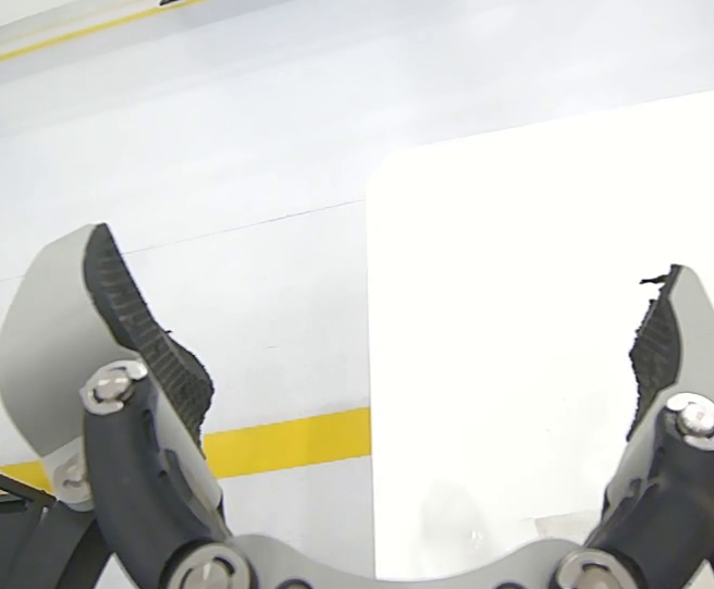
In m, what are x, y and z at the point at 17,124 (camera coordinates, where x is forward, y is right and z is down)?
(2.178, -1.426, -0.709)

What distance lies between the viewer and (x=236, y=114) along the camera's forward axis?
181.3cm

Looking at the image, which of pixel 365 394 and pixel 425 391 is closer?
pixel 425 391

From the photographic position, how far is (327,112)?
1.690 metres

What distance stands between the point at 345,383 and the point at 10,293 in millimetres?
1102

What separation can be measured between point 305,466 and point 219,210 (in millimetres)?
801

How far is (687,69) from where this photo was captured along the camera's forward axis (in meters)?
1.386

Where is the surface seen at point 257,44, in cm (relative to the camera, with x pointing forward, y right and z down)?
(209.9, -41.8, -103.8)

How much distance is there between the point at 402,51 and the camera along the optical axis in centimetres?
179.7

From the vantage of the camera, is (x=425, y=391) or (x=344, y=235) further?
(x=344, y=235)

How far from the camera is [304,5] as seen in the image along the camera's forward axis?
2.200 metres

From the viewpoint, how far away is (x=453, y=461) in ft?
1.161

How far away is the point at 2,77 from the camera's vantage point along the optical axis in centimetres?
252.2

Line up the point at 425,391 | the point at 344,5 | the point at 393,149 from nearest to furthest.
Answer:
1. the point at 425,391
2. the point at 393,149
3. the point at 344,5

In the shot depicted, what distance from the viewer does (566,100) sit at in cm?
143.8

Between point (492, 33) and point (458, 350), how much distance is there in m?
1.687

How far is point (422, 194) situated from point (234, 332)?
0.897 m

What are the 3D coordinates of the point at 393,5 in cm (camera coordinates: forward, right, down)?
(201.2, 14.5, -117.5)

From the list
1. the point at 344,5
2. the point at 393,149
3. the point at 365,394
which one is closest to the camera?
the point at 365,394

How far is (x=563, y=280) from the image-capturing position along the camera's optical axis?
1.326 ft

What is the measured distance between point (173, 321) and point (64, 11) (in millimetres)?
2355

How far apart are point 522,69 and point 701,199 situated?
52.76 inches
